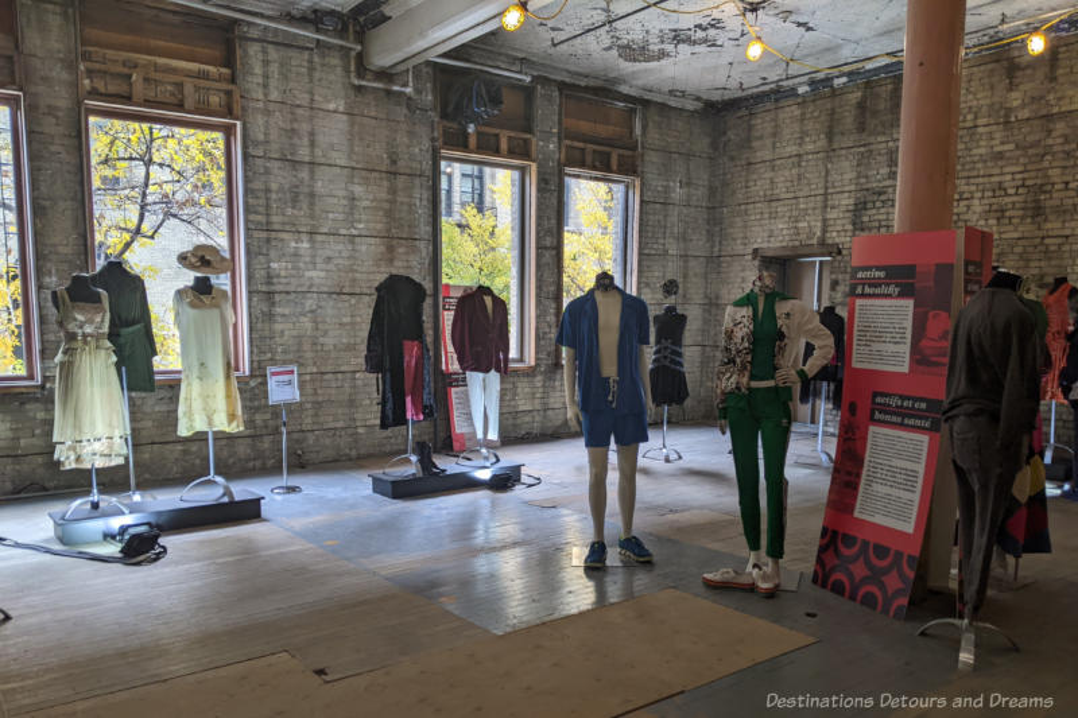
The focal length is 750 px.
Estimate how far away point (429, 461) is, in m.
6.438
